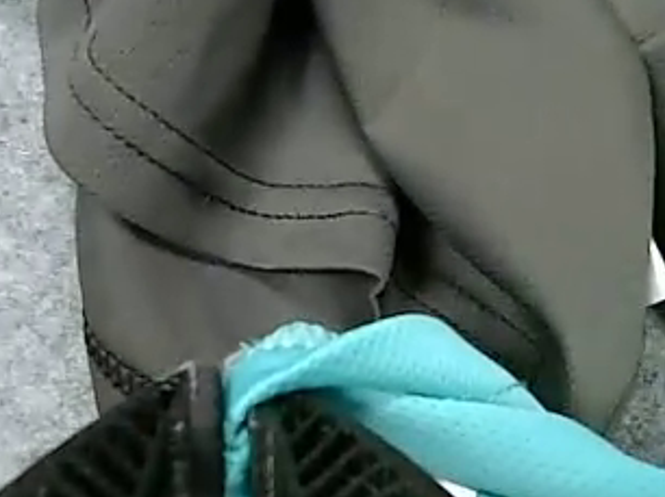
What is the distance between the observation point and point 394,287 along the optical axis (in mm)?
188

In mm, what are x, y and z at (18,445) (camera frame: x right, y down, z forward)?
(-61, 38, 188)

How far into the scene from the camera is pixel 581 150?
160mm

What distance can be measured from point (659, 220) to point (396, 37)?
0.190 ft

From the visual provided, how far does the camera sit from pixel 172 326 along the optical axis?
176 millimetres

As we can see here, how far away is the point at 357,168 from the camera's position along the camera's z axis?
18.1 cm

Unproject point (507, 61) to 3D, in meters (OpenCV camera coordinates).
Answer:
(0.029, -0.031, 0.165)

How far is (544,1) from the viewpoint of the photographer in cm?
16.5

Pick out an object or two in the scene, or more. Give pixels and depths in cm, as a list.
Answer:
- crumpled olive shirt (466, 33): 16.7 cm

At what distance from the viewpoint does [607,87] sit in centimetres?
16.1

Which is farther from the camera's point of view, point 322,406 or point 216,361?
point 216,361

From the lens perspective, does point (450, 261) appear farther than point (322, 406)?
Yes

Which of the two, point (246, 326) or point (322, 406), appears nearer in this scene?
point (322, 406)

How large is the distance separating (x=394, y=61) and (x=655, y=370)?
0.077m

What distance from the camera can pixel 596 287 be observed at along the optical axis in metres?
0.157

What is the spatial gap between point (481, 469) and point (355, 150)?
0.064 metres

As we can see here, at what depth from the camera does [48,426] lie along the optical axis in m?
0.189
